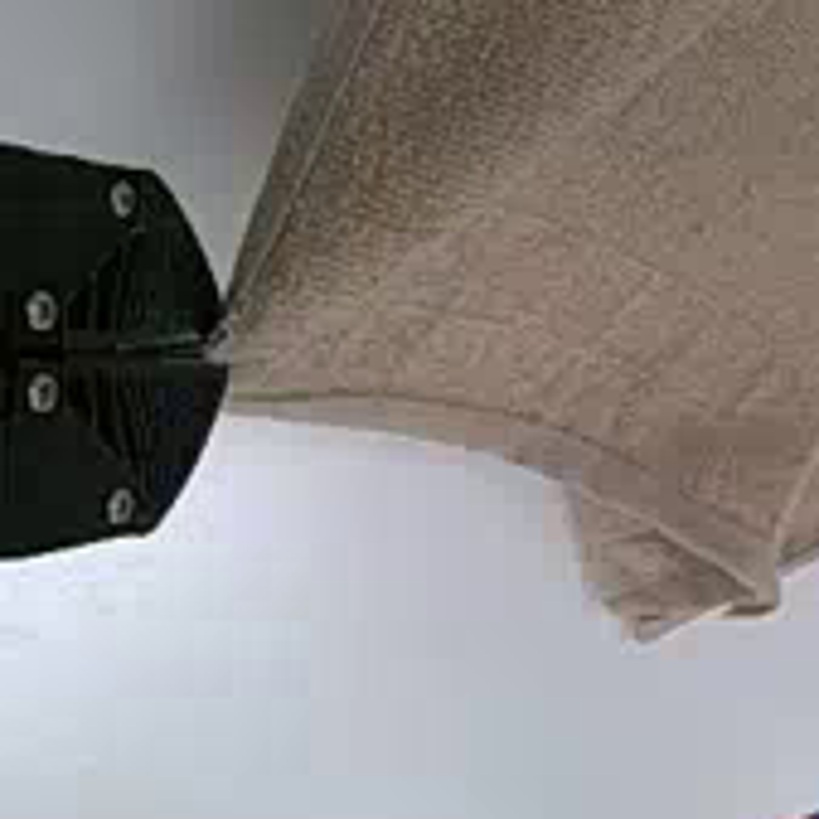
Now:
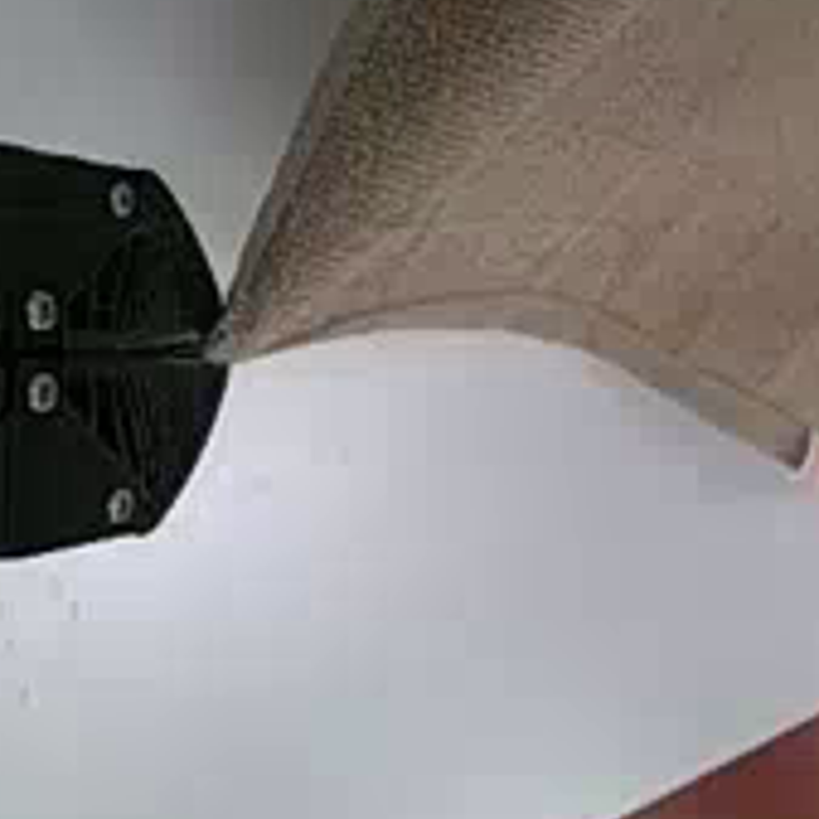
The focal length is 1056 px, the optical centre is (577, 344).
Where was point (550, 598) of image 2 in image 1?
[320, 771]
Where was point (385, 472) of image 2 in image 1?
[148, 635]
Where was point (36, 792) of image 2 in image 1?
out of view
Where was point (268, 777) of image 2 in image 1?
out of view
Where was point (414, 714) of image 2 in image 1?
out of view
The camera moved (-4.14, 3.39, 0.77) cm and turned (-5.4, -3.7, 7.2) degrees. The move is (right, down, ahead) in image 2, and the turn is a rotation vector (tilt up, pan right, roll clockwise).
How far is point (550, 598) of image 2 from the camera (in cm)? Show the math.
Match in image 1: (320, 771)
Lens distortion: small
With the camera's turn undone = (320, 771) rotated by (5.4, 3.7, -7.2) degrees = (445, 678)
Disparity in x = 445 - 550 = -105 px
Pixels from centre = 445 - 577 = -132 px
Depth = (focal length × move right - pixels from centre × move ahead) / disparity = (1056 × (-4.14) - (-132) × 0.77) / (-105) = (-4371.84 - (-101.64)) / (-105) = -4270.2 / (-105) = 40.7 cm
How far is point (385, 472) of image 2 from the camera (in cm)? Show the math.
Match in image 1: (148, 635)
Lens distortion: small
With the camera's turn undone = (148, 635) rotated by (5.4, 3.7, -7.2) degrees = (266, 570)
Disparity in x = 266 - 385 = -119 px
Pixels from centre = 266 - 577 = -311 px
Depth = (focal length × move right - pixels from centre × move ahead) / disparity = (1056 × (-4.14) - (-311) × 0.77) / (-119) = (-4371.84 - (-239.47)) / (-119) = -4132.37 / (-119) = 34.7 cm
